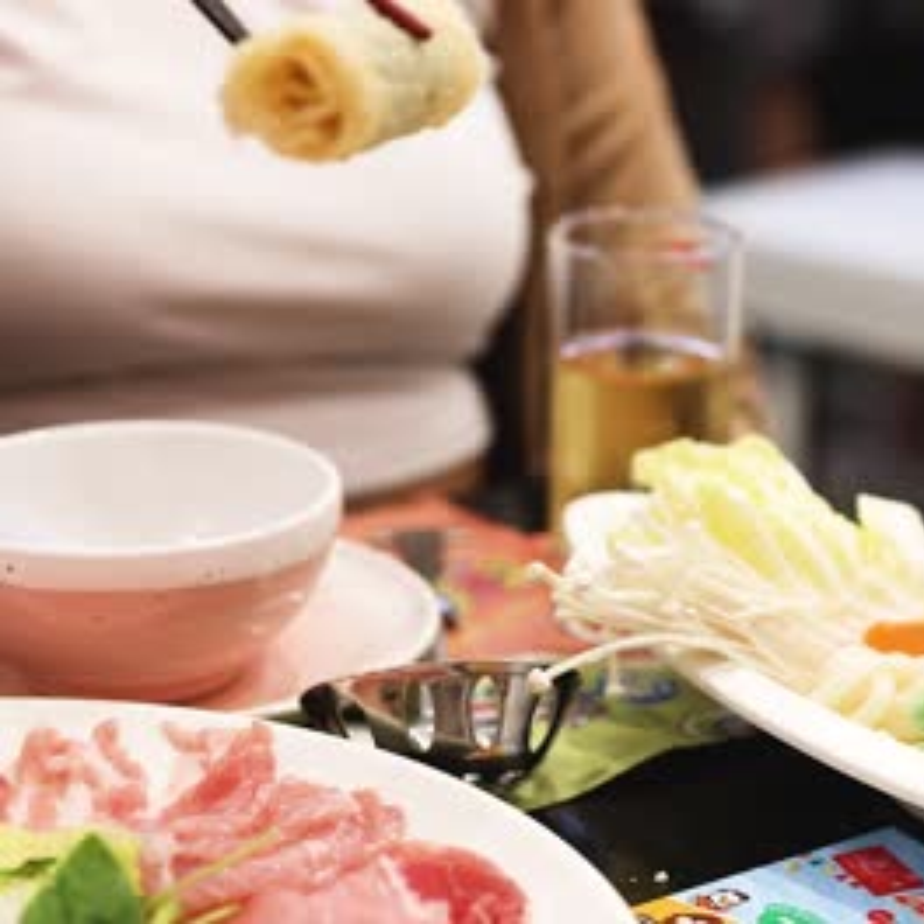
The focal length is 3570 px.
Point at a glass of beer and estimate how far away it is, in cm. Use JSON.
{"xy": [638, 341], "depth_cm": 133.0}
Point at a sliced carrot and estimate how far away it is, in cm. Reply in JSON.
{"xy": [911, 638], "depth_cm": 113.1}
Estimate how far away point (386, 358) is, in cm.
150.5
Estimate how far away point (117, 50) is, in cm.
138.2
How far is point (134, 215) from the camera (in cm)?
138.1
